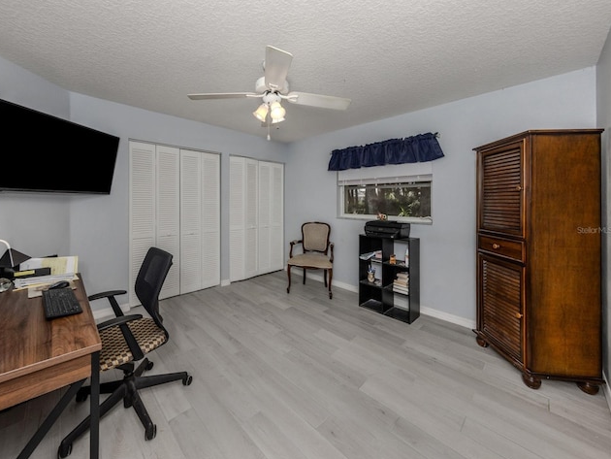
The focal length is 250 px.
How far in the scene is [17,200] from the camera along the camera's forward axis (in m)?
2.14

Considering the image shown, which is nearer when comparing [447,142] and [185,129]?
[447,142]

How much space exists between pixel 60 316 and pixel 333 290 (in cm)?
313

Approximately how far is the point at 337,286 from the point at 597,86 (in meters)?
3.41

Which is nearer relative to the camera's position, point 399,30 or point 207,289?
point 399,30

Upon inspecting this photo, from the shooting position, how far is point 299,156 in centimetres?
453

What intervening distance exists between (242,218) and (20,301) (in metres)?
2.83

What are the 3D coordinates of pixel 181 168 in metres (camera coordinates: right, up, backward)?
(-1.73, 0.85, -3.46)

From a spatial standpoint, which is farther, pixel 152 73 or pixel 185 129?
pixel 185 129

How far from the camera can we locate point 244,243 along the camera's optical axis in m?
4.22

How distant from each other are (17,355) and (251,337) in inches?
68.1

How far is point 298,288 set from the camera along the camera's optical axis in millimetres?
3915

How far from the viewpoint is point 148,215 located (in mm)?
3207

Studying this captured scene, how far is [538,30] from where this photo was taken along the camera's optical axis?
1.66m

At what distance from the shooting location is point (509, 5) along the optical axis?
1454 mm

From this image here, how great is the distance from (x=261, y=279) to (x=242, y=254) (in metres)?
0.54

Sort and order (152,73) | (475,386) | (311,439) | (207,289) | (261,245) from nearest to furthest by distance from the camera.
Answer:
(311,439)
(475,386)
(152,73)
(207,289)
(261,245)

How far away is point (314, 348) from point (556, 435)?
1.63 m

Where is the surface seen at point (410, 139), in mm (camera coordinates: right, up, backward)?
(1273, 1093, -3031)

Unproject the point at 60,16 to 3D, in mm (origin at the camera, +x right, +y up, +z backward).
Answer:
(-1512, 1315, -1524)

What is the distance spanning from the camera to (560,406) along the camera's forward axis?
1677 millimetres

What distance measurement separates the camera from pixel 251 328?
2672 millimetres

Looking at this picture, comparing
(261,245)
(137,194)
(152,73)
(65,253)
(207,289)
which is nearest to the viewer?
(152,73)
